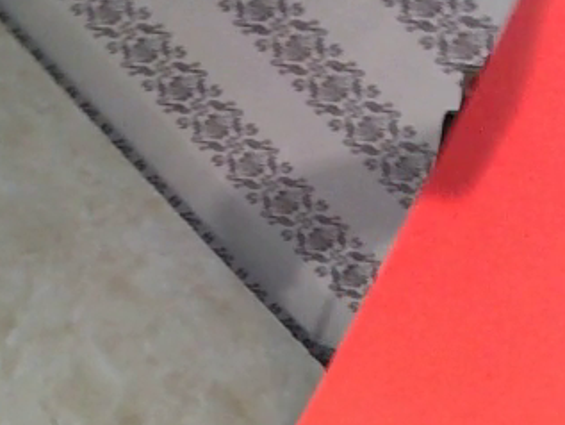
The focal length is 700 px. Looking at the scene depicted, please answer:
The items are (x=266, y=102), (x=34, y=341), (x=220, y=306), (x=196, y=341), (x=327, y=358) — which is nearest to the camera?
(x=34, y=341)

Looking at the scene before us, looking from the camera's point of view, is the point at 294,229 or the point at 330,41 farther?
the point at 294,229

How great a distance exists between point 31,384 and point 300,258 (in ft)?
1.346

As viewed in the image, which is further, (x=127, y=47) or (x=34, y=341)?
(x=127, y=47)

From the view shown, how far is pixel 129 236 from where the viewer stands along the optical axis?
2.212 ft

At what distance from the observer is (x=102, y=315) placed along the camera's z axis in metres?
0.576

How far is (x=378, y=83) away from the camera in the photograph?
75.1cm

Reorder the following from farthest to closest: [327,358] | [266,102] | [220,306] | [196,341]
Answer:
1. [327,358]
2. [266,102]
3. [220,306]
4. [196,341]

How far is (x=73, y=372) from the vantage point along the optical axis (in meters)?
0.515

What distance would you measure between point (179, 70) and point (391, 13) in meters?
0.247

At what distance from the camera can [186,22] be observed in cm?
77.5

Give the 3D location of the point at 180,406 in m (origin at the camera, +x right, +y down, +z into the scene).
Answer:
(-0.082, 0.156, 0.577)

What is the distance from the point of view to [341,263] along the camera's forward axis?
828 millimetres

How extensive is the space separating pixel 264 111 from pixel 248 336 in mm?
250

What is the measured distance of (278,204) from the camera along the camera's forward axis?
0.821m

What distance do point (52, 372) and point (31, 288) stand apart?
0.071 m

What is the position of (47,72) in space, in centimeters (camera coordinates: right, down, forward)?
(-25.4, -15.2, 75.1)

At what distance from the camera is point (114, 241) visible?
65.1 cm

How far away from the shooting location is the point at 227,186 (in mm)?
828

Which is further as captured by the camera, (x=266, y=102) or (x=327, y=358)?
(x=327, y=358)

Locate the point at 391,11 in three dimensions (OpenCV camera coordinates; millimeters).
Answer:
(114, -210, 724)

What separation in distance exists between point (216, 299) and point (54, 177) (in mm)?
200

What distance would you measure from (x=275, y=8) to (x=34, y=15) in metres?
0.290
